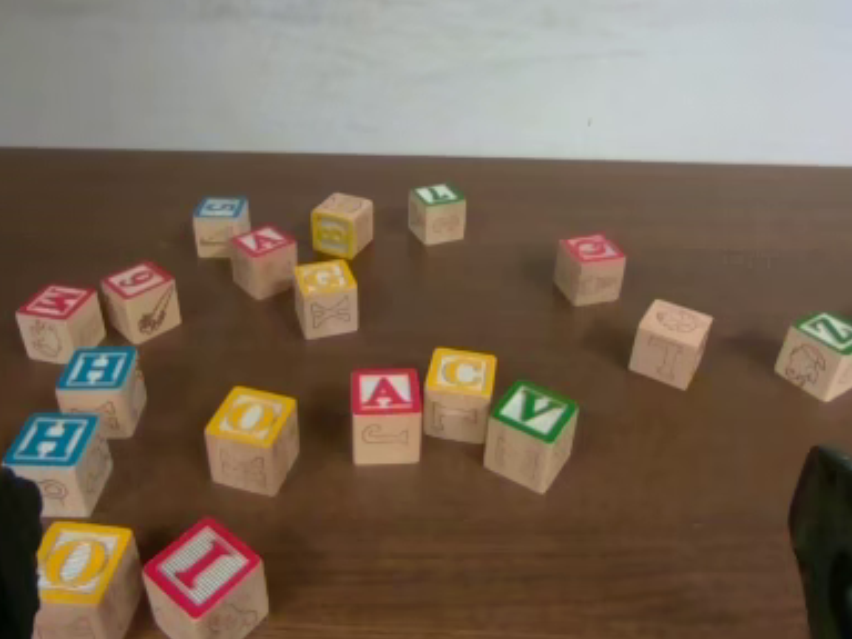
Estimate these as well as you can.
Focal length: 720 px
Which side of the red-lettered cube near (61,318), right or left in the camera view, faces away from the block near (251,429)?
left
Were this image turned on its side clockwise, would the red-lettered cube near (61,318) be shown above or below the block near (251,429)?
above
